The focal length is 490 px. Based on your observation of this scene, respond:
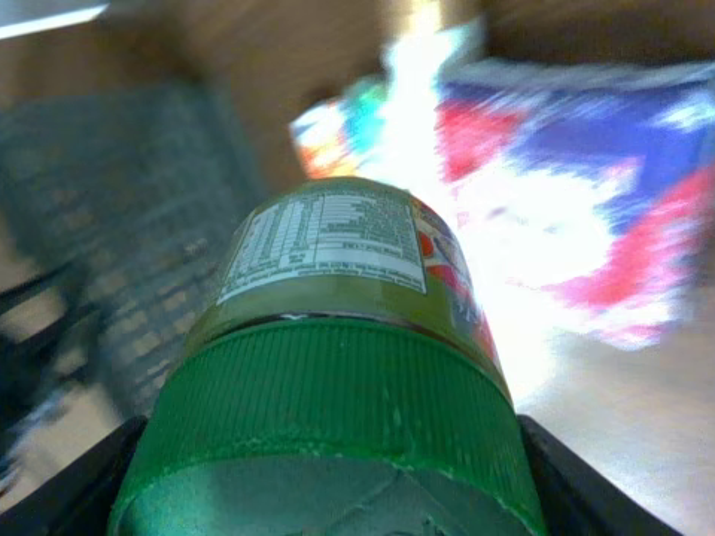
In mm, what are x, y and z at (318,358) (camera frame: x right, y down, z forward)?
(-6, 13, 69)

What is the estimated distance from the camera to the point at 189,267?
0.535 meters

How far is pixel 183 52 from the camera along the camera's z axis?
61.6 cm

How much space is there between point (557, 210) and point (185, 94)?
475 mm

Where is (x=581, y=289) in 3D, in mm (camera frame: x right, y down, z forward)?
(112, 11, 251)

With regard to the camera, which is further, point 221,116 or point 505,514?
point 221,116

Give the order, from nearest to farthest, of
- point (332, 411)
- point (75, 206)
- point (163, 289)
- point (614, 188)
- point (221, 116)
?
point (332, 411), point (614, 188), point (75, 206), point (163, 289), point (221, 116)

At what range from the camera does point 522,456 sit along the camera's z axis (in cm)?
7.7

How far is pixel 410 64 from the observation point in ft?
0.918

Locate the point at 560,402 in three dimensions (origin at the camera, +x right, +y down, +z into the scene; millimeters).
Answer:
(155, 103, 381)

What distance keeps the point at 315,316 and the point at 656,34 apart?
0.782 ft

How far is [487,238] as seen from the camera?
0.276 m

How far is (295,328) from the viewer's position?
0.242 ft

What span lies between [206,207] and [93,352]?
0.737 ft

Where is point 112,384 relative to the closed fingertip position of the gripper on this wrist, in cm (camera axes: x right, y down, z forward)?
(-24.2, 8.4, 37.8)

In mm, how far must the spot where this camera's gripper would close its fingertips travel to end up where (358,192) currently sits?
54

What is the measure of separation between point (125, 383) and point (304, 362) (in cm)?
48.3

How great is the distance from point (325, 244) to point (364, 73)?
12.91 inches

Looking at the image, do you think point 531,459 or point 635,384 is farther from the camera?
point 635,384

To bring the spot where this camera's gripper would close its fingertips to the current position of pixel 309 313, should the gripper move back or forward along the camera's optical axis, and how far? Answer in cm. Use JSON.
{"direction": "back", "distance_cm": 1.9}

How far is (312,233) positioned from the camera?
0.095m

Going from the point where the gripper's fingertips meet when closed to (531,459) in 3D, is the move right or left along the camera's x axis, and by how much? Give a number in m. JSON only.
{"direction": "right", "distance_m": 0.035}

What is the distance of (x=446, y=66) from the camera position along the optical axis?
0.275 meters

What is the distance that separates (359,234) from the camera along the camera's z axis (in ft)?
0.310

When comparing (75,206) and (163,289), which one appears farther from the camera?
(163,289)

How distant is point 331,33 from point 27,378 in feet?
1.099

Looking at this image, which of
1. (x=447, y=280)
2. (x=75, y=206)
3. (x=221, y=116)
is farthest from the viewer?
(x=221, y=116)
